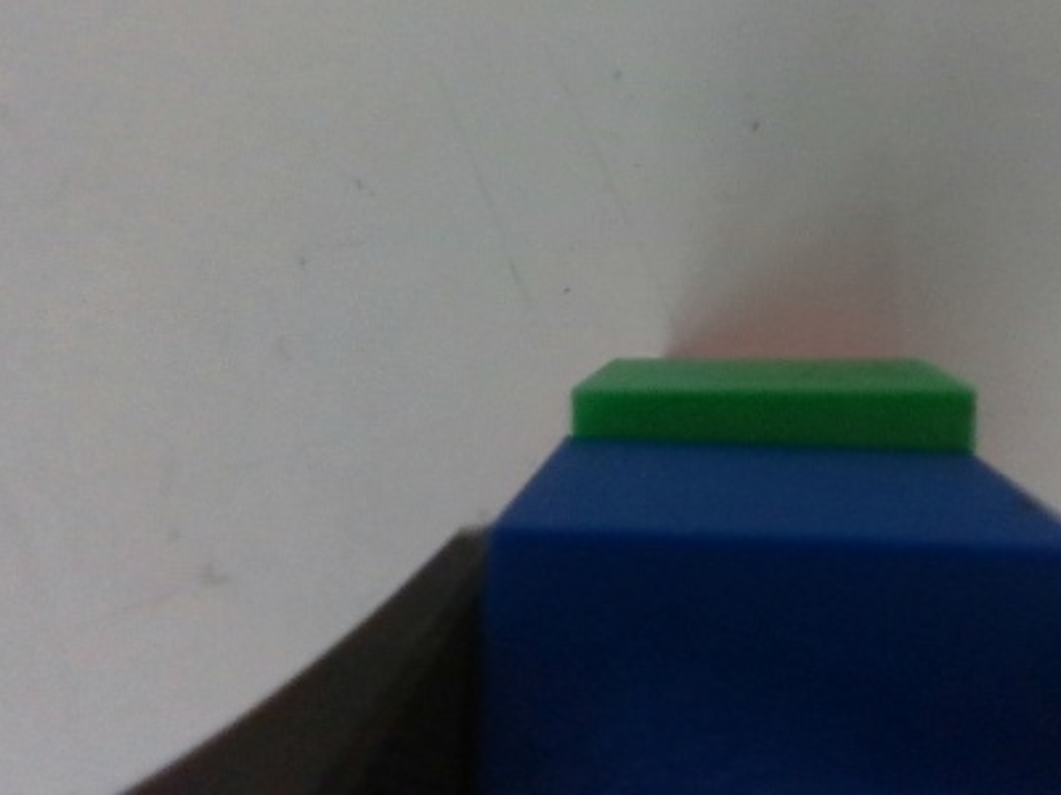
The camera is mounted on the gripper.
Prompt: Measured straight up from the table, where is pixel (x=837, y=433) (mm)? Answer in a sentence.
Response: Its height is 55 millimeters.

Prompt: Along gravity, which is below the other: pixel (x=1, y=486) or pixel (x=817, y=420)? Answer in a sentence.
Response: It's pixel (x=1, y=486).

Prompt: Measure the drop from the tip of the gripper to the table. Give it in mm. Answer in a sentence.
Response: The tips are 118 millimeters up.

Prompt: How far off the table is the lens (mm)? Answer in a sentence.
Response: It's 237 millimeters up.

